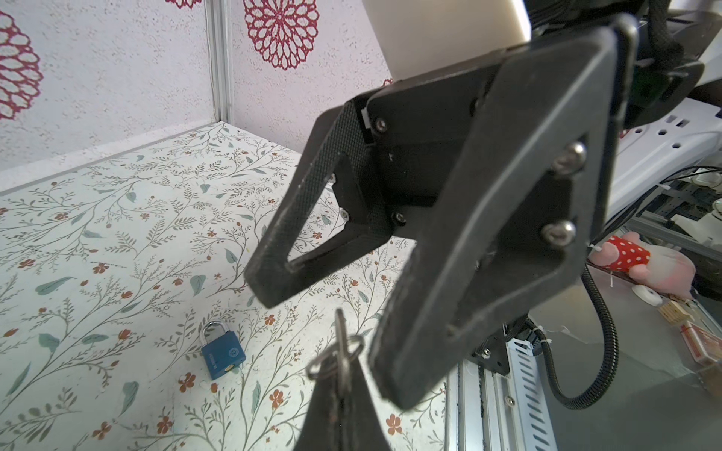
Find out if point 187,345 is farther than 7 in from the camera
yes
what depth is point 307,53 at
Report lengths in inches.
24.7 in
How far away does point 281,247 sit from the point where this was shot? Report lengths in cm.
9.0 cm
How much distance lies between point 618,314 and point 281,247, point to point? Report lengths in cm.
71.6 cm
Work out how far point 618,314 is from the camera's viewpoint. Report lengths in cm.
49.5 cm
